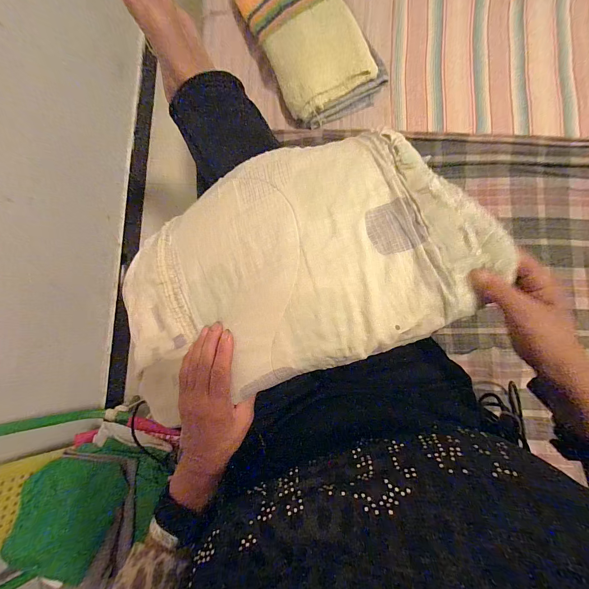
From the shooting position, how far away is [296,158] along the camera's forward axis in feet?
1.126

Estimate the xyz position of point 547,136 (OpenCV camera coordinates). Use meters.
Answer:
(0.449, -0.281, 0.505)

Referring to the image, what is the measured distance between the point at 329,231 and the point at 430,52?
51.7cm

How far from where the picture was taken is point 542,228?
1.634 ft

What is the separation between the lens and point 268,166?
1.141ft

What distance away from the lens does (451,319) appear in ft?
0.917

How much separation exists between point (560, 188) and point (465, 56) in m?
0.300

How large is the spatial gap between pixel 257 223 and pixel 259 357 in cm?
14.6

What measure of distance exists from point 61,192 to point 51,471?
26.56 inches

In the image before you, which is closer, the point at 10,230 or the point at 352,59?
the point at 352,59

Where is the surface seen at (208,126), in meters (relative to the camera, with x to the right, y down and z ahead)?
(-0.140, -0.272, 0.461)

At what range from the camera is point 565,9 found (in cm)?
53.4

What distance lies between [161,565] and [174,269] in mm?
304

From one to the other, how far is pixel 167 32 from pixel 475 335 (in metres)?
0.704

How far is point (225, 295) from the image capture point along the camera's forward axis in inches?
12.84

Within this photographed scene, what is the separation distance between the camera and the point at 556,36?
52.9 cm

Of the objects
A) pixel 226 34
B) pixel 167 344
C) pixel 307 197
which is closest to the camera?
pixel 307 197

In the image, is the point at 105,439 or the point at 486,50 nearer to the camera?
the point at 486,50

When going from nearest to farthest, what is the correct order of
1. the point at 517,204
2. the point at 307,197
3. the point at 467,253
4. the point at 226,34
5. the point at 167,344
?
the point at 467,253
the point at 307,197
the point at 167,344
the point at 517,204
the point at 226,34

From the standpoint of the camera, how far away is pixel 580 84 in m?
0.518

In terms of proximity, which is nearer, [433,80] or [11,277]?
[433,80]

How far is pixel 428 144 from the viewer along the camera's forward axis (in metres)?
0.524

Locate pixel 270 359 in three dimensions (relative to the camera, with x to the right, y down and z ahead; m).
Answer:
(-0.025, 0.067, 0.297)
